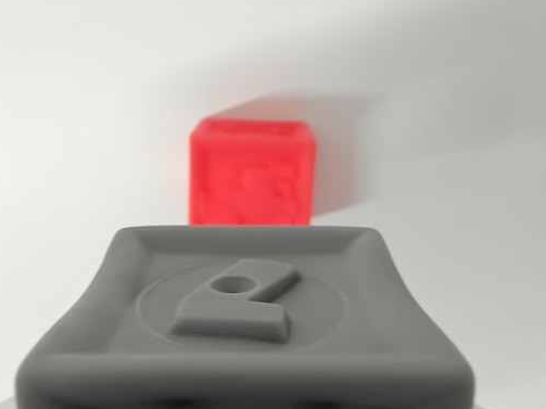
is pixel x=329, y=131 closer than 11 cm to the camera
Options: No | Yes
No
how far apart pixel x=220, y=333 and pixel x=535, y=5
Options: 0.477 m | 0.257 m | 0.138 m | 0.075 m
0.257 m
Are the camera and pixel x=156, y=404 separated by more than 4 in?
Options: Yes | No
No
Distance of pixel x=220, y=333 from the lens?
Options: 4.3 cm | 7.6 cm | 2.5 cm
7.6 cm
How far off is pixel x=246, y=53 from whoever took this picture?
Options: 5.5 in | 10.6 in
10.6 in
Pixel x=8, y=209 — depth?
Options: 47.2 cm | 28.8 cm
28.8 cm
